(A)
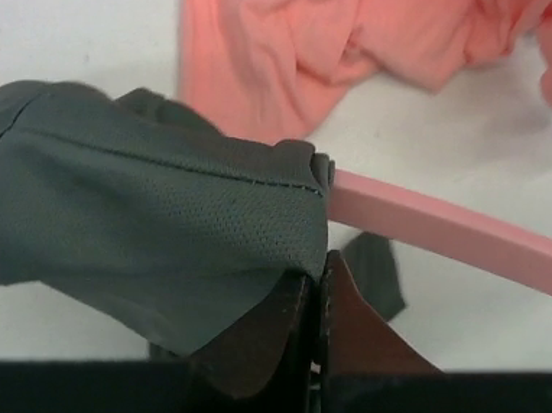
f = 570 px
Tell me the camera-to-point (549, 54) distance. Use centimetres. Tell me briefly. It's about 42.6cm away.
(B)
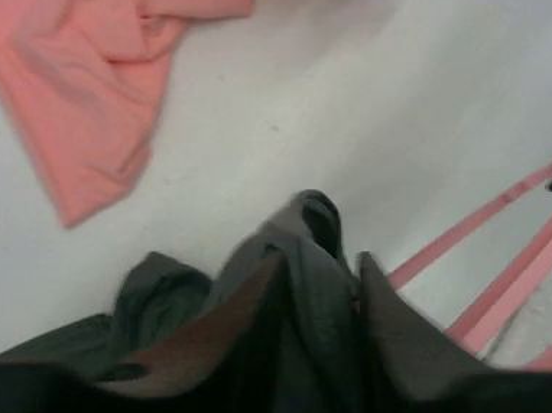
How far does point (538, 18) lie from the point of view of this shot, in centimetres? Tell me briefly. 54.9cm, roughly.
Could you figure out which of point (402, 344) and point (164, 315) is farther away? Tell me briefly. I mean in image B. Point (164, 315) is further.
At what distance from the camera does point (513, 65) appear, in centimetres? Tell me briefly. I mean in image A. Approximately 51.2cm.
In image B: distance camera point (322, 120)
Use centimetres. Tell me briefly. About 50.8cm from the camera.
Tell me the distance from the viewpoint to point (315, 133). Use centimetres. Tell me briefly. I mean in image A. It's roughly 46.6cm from the lens.
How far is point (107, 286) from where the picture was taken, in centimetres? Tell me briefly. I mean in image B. Estimated at 46.5cm.
